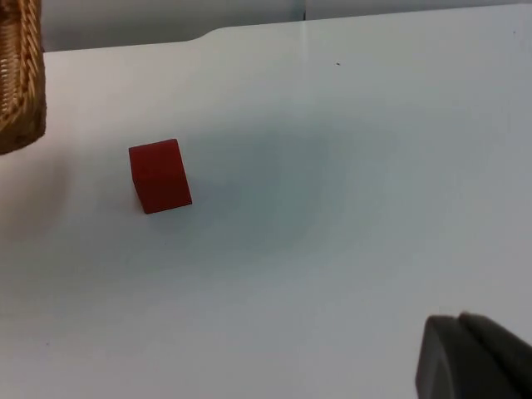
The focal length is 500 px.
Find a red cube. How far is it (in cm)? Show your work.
Pixel: (158, 169)
Opposite edges: (151, 143), (167, 209)
Size in pixels = √((167 - 151)² + (209 - 143)²) = 68 px
Real size ≈ 6.7 cm
Depth = focal length · real size / size in pixels = 500 · 6.7 / 68 = 49.3 cm
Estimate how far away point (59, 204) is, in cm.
52.5
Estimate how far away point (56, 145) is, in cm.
59.1
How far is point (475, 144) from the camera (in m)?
0.56
